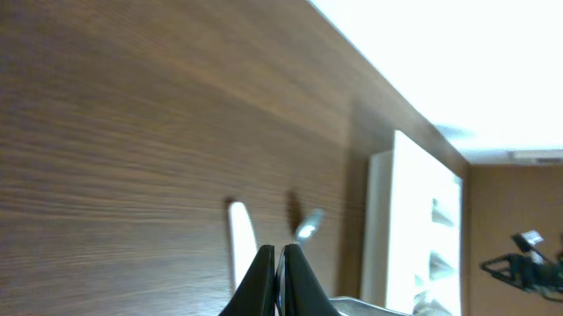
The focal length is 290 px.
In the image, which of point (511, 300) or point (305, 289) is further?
point (511, 300)

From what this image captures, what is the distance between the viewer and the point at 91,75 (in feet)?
0.528

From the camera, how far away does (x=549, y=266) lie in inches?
25.57

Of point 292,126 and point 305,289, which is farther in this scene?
point 292,126

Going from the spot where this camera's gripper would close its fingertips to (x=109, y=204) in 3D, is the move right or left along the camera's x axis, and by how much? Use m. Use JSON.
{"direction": "left", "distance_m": 0.100}

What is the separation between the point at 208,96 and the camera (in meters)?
0.219

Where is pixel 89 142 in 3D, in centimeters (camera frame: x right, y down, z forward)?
(-10.8, -0.9, 15.9)

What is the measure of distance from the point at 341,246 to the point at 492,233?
88.2cm

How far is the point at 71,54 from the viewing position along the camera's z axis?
154 millimetres

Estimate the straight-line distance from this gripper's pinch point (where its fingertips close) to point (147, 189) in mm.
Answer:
123

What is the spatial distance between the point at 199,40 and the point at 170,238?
0.476ft

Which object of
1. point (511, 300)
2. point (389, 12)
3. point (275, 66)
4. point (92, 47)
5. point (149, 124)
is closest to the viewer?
point (92, 47)

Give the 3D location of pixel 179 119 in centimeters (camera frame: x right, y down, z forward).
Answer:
(-7.2, -2.7, 20.0)

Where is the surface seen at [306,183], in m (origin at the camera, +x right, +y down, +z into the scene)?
(0.026, 0.026, 0.309)

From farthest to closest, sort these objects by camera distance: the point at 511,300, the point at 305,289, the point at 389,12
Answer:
the point at 511,300
the point at 389,12
the point at 305,289

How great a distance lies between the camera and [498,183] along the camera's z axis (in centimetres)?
97.4

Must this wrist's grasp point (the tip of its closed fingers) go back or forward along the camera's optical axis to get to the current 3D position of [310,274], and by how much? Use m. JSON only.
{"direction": "back", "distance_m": 0.024}

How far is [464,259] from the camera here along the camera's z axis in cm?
95.6

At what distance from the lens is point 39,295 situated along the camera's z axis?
5.57 inches

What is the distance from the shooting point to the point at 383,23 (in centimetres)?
35.5

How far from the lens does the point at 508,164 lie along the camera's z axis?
963 mm

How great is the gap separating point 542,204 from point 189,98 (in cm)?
112.6

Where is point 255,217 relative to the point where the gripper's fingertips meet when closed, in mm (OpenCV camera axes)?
(-23, 18, 157)

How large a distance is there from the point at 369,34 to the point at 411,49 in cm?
7.5

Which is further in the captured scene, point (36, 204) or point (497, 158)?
point (497, 158)

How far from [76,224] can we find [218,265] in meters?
0.104

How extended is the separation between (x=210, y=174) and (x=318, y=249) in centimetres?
16.8
